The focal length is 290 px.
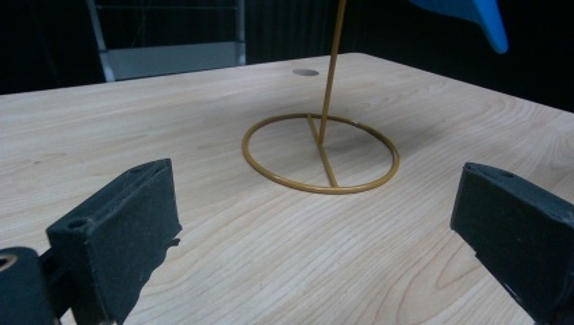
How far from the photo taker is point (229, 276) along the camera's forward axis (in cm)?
17.2

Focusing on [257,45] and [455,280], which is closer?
[455,280]

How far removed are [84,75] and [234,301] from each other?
6.053 ft

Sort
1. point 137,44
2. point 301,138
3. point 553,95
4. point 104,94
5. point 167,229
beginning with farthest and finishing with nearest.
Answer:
1. point 137,44
2. point 553,95
3. point 104,94
4. point 301,138
5. point 167,229

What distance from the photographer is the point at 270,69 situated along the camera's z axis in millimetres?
552

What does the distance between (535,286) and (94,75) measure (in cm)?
195.0

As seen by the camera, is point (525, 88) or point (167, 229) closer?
point (167, 229)

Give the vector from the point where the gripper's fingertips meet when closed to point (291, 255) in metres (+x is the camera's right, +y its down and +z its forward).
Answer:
(-0.007, 0.052, 0.074)

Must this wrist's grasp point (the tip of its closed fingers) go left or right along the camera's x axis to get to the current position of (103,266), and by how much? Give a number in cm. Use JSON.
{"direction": "left", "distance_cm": 4.7}

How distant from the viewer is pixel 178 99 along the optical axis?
0.398 m

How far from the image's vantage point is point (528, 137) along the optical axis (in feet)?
1.200

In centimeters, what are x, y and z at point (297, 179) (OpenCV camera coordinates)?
(0.9, 1.4, 25.6)

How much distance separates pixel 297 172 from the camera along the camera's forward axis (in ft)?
0.873

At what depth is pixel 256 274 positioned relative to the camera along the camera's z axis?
174 mm

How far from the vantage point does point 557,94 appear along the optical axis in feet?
3.434

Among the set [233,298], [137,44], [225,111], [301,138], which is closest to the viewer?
[233,298]

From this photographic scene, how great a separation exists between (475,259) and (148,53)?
174.7cm

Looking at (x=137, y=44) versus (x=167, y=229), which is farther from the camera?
(x=137, y=44)

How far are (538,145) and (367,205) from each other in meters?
0.267

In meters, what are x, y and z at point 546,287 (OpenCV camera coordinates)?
(0.056, 0.027, 0.063)

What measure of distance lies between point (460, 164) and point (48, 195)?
0.368 metres

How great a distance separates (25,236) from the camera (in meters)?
0.187

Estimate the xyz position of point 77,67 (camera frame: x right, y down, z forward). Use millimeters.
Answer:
(-1104, -506, 1537)

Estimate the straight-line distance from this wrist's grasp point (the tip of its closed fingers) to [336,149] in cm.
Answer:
19.9

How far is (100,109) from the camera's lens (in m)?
0.357

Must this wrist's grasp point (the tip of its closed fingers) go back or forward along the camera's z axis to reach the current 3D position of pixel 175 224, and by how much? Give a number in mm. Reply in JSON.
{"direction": "back", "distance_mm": 23}

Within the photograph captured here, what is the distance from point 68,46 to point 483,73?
6.444ft
